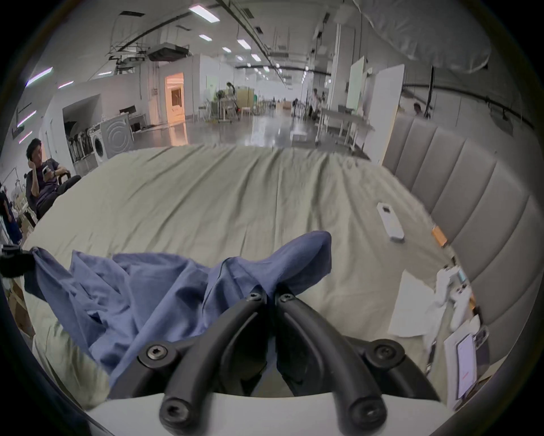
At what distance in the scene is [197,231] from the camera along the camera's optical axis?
318 millimetres

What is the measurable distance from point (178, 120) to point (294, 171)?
747.4 cm

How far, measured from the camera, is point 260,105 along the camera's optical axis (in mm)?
5562

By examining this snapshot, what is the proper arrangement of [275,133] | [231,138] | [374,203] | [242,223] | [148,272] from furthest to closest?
[275,133]
[231,138]
[374,203]
[242,223]
[148,272]

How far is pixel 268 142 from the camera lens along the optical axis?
2.814m

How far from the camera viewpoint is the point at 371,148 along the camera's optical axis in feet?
7.755

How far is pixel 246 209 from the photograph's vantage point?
1.265ft

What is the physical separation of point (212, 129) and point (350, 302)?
475.6cm

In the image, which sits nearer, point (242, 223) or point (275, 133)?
point (242, 223)

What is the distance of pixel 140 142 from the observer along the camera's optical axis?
3.315 metres

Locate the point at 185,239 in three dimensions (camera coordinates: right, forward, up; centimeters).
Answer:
(-17.7, 29.8, -4.3)

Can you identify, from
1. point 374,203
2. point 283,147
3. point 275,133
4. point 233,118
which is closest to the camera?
point 374,203

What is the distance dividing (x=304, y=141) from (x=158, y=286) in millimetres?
3227

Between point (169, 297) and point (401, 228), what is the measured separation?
523 mm

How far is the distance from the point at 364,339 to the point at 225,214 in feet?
1.215

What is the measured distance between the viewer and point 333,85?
376.5cm

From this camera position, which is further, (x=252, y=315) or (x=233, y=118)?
(x=233, y=118)

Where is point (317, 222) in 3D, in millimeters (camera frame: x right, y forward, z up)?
(106, 366, -10)

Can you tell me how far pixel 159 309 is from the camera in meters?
0.156

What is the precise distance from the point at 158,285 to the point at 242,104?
7.056m

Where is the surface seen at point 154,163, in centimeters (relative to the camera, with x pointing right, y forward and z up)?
(-56.3, 60.9, 26.5)

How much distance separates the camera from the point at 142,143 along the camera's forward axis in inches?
127.49

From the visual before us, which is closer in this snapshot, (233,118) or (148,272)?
(148,272)
